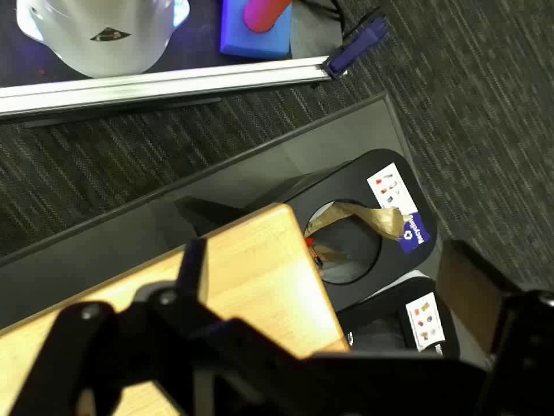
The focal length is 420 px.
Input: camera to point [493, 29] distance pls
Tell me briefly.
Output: 5.8 ft or so.
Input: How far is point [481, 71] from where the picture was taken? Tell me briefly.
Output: Looks like 5.8 ft.
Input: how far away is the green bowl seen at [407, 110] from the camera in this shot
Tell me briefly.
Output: I can't see the green bowl here.
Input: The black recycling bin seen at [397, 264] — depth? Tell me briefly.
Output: 3.4 ft.
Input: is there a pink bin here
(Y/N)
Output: N
